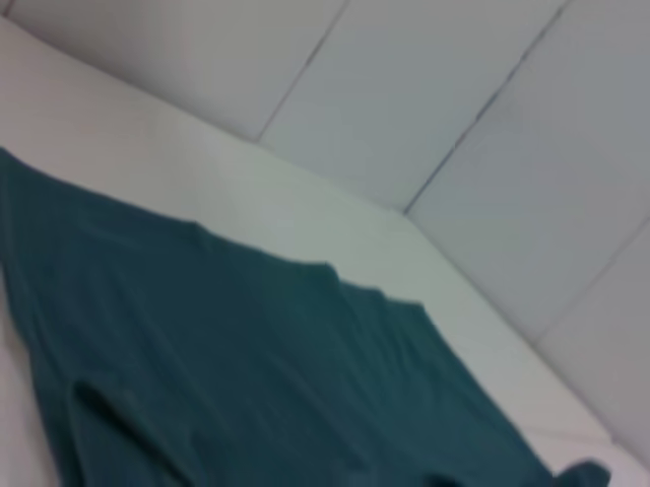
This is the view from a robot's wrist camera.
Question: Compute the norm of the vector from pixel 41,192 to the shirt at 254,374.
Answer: about 21.4cm

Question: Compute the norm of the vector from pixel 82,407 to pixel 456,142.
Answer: about 98.4cm

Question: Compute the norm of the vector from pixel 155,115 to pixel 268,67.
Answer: about 20.9cm

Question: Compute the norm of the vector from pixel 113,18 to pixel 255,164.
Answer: about 26.3cm

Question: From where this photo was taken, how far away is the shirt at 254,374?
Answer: about 44.4cm

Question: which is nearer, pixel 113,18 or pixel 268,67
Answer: pixel 113,18

